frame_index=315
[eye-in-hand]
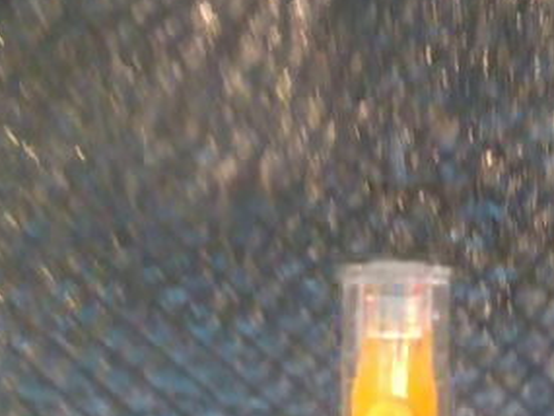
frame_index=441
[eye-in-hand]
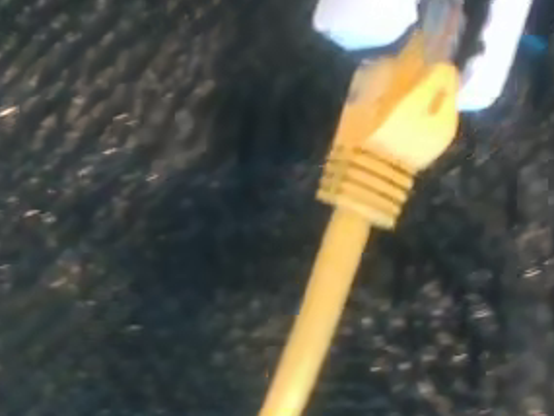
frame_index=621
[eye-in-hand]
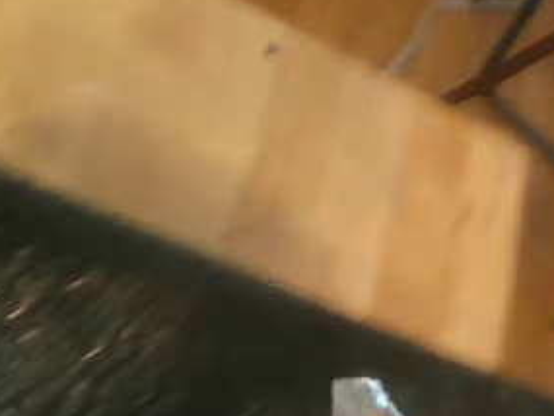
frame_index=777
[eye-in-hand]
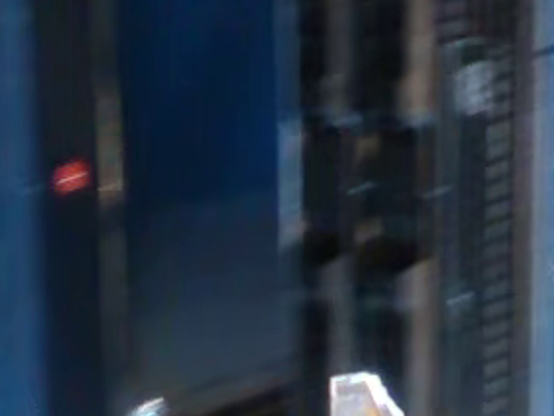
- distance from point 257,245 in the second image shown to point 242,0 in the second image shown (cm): 10
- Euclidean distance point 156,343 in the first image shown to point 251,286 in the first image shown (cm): 3
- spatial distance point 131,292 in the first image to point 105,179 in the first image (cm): 3
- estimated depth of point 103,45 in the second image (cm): 47
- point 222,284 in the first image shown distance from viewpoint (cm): 32
